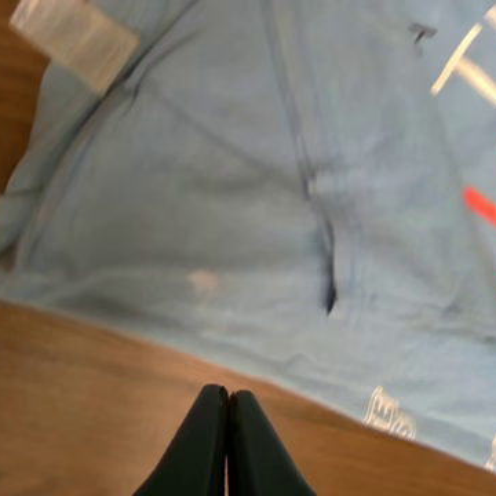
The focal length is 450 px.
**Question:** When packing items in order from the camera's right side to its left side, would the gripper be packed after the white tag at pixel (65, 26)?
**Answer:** no

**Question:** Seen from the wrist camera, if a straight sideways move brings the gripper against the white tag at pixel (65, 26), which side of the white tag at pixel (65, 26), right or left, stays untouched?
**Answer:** left

